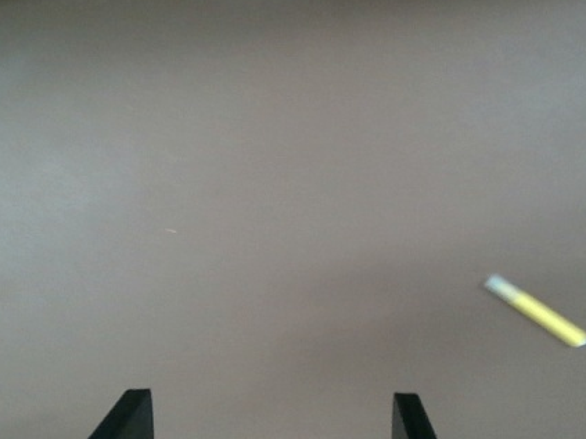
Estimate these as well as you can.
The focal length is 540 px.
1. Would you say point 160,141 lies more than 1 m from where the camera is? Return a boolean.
False
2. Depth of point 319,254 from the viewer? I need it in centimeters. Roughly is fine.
It's roughly 57 cm from the lens.
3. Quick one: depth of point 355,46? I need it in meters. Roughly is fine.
I'd estimate 0.57 m.
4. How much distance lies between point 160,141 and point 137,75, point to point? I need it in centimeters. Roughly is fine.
About 7 cm apart.
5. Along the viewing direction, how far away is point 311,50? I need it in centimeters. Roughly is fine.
Around 56 cm.
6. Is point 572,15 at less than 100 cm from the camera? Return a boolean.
True
